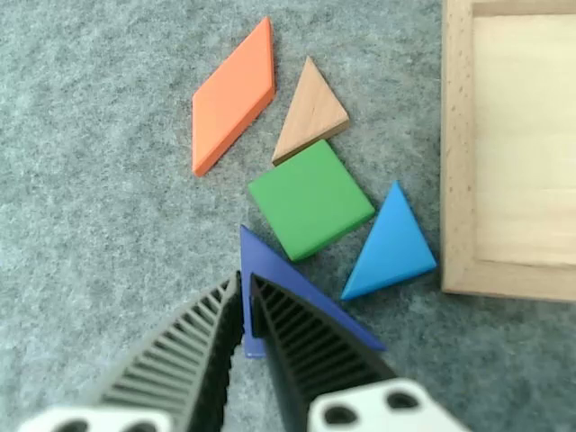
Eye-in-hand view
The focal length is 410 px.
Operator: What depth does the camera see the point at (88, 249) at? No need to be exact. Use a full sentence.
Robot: Along the camera's viewing axis, the point at (88, 249) is 7 in out.
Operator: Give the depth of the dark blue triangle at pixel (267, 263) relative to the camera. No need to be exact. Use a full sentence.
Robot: The camera depth at the dark blue triangle at pixel (267, 263) is 6 in.
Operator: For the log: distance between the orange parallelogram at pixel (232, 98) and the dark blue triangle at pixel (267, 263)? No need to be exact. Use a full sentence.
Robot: Measured point to point, the orange parallelogram at pixel (232, 98) and the dark blue triangle at pixel (267, 263) are 3 in apart.
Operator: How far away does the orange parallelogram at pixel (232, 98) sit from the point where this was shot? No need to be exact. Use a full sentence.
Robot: The distance between the lens and the orange parallelogram at pixel (232, 98) is 7 in.
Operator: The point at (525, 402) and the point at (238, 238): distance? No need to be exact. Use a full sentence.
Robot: The real-world distance between the point at (525, 402) and the point at (238, 238) is approximately 4 in.
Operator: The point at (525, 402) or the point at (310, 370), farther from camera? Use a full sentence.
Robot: Depth comparison of the point at (525, 402) and the point at (310, 370): the farther is the point at (525, 402).
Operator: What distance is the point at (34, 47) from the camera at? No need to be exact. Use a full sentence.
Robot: The point at (34, 47) lies at roughly 8 in from the camera.
